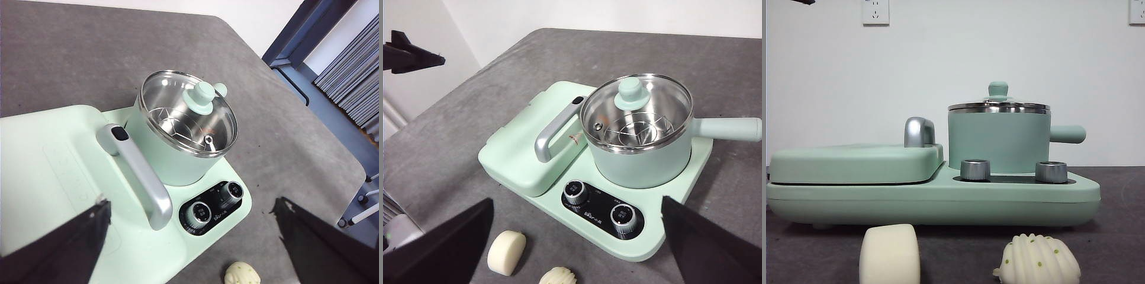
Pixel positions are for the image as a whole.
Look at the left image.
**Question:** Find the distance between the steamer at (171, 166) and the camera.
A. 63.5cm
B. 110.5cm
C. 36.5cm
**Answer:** C

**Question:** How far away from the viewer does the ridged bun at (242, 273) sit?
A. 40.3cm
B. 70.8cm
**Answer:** A

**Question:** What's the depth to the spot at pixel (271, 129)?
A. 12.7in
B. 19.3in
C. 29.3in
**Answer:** C

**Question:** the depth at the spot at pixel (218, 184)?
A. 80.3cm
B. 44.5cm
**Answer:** B

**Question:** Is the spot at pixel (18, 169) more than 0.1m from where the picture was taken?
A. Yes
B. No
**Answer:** A

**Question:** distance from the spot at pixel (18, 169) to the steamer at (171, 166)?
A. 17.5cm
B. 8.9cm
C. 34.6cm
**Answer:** A

